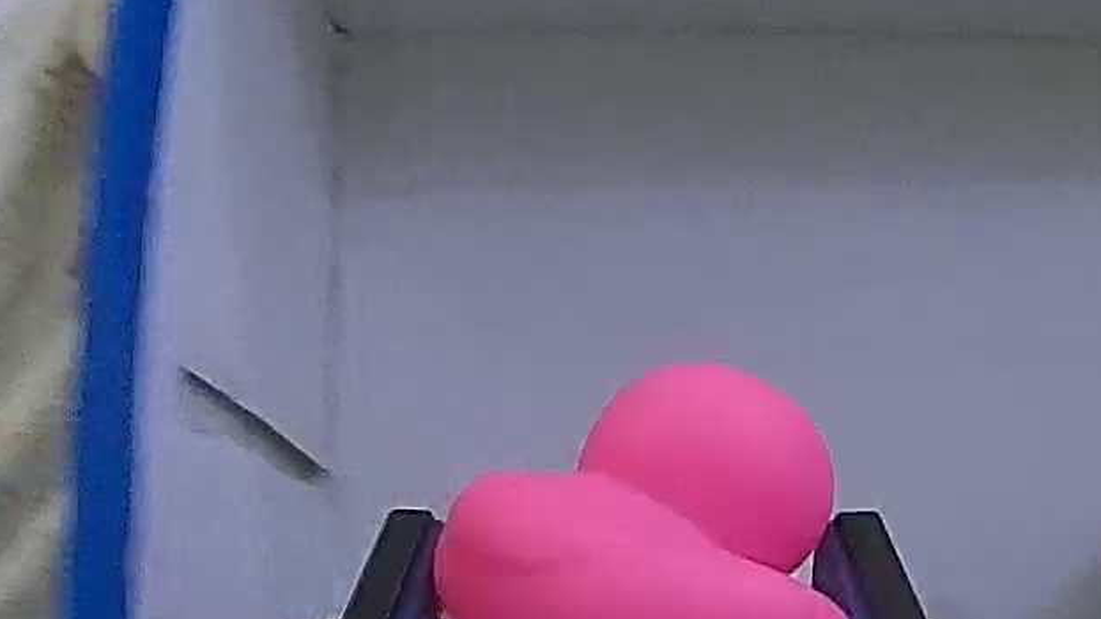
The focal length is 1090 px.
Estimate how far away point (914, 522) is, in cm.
22.5
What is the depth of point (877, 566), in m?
0.10
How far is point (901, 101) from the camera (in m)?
0.26
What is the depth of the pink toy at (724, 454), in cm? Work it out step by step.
Physical span ≈ 2.6 cm
Edges: (617, 396), (831, 513)
Span in the image = sqrt((831 - 617)^2 + (513 - 396)^2) = 244 px
Depth = focal length * physical span / span in the image = 1090 * 2.6 / 244 = 11.6 cm
